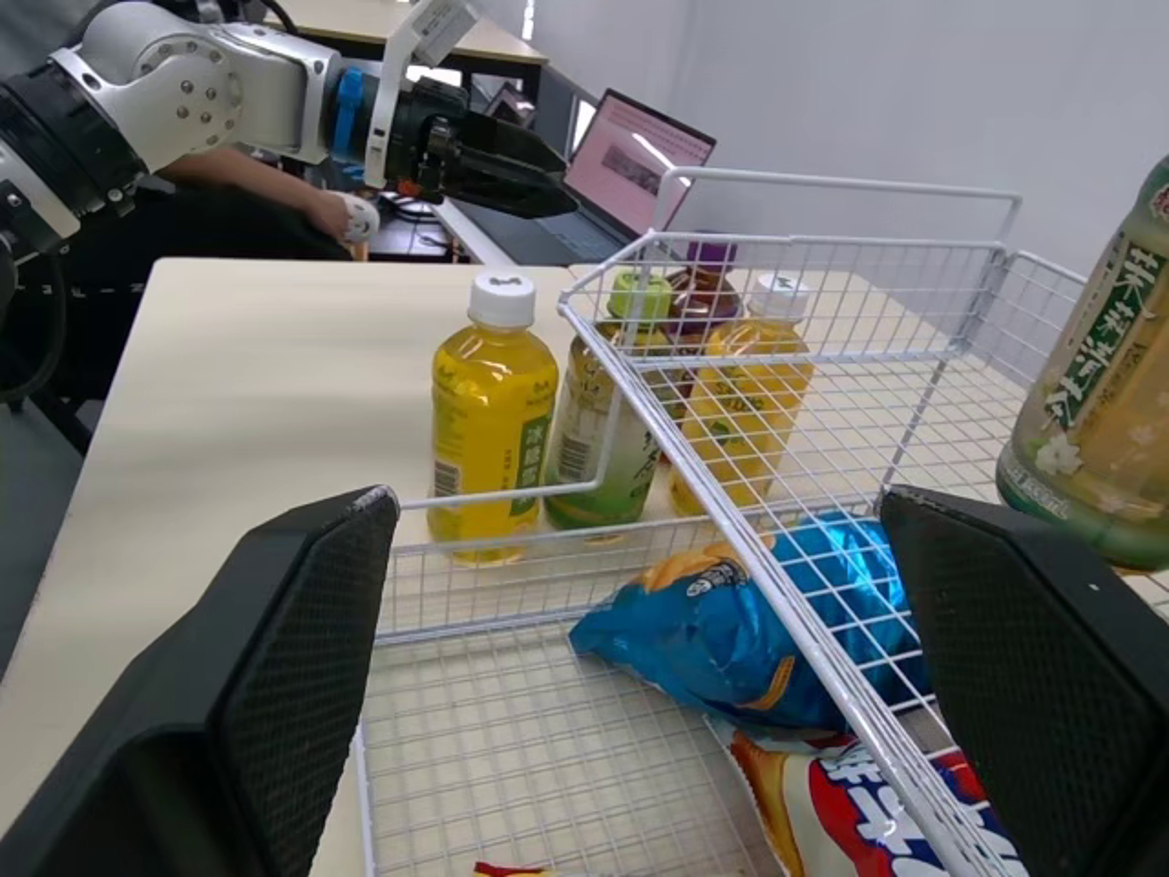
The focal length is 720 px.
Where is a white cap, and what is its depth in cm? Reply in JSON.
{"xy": [501, 293], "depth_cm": 34.5}
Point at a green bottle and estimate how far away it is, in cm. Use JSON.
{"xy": [578, 437], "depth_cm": 41.0}
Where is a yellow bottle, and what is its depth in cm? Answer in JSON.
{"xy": [497, 375], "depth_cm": 35.6}
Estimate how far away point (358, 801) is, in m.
0.305
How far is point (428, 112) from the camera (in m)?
0.383
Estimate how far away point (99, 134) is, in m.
0.325
